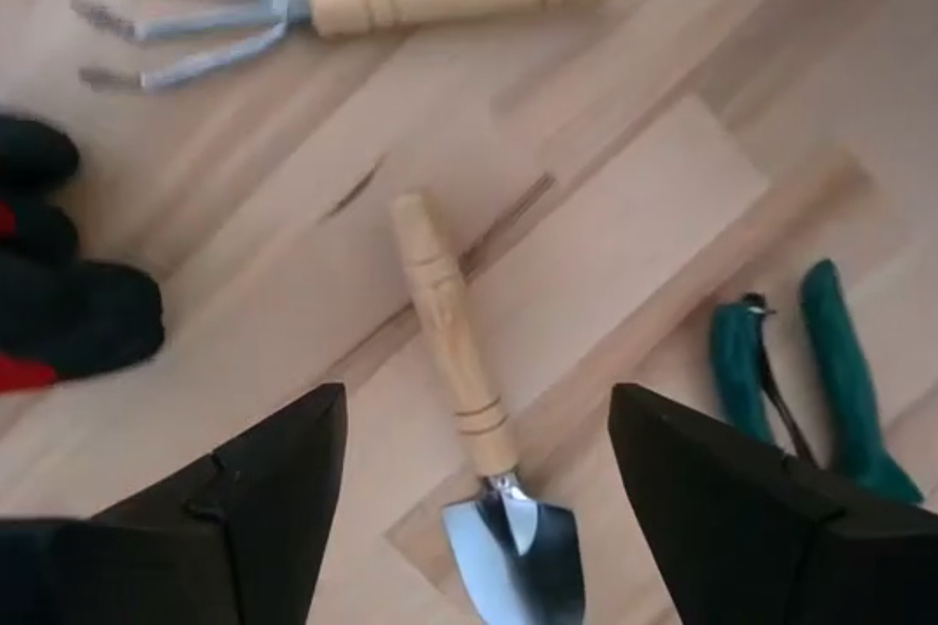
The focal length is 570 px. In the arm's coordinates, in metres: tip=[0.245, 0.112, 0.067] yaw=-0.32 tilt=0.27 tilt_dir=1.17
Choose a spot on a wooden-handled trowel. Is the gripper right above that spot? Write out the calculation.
Wooden-handled trowel: at (475, 393)
Where the gripper would land: (461, 362)
Offset right in the picture ≈ 0.004 m
Offset up in the picture ≈ -0.010 m
Picture right, in the arm's axes = (cos(yaw), sin(yaw)) = (cos(-0.32), sin(-0.32)) = (0.949, -0.315)
Picture up, in the arm's axes = (-sin(yaw), cos(yaw)) = (0.315, 0.949)
Move = offset right × picture right + offset up × picture up = 0.004 × (0.949, -0.315) + (-0.010) × (0.315, 0.949) = (0.001, -0.011) m
Target = tip + move = (0.245, 0.112) + (0.001, -0.011) = (0.246, 0.101) m
Distance to move = √(0.001² + (-0.011)²) = 0.011 m
Lined up (within 0.02 m)? 0.011 < 0.02, so yes
